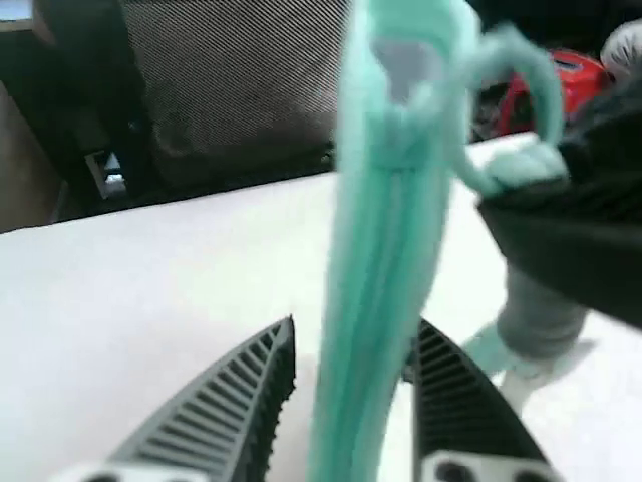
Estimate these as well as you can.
As far as I can tell, point [218, 65] is 58 centimetres from the camera.
From the viewpoint of this photo, point [109, 339] is 32 centimetres away.
When point [37, 403] and point [205, 124] are compared by distance to the camera, the closer is point [37, 403].
Point [10, 288] sits 38 centimetres from the camera.
Point [489, 301] lies at roughly 31 centimetres from the camera.
The distance between the lens and point [53, 398] is 29 centimetres.
From point [10, 288] to point [489, 301] it is 38 centimetres.
